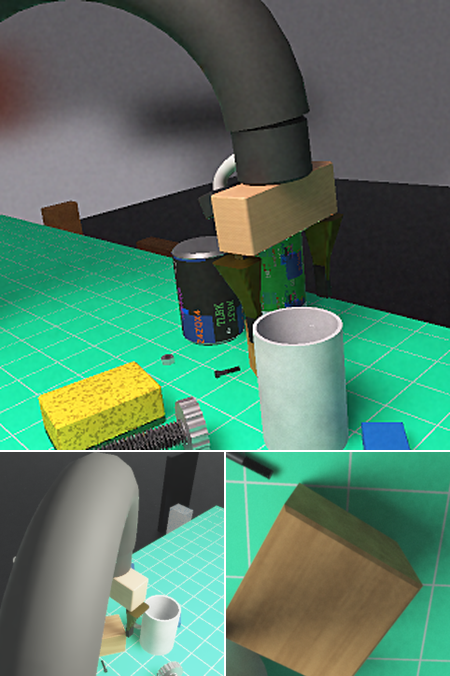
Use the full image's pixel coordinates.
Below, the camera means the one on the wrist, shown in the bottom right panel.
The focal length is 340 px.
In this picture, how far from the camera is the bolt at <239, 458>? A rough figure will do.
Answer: Around 146mm
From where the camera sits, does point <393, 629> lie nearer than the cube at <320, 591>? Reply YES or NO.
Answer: NO
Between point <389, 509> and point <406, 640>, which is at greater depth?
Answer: Point <406, 640>
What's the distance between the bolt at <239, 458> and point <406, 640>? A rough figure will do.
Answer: Around 126mm
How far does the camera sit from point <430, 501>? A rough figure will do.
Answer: Around 160mm
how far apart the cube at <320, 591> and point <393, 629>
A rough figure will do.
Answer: Around 83mm
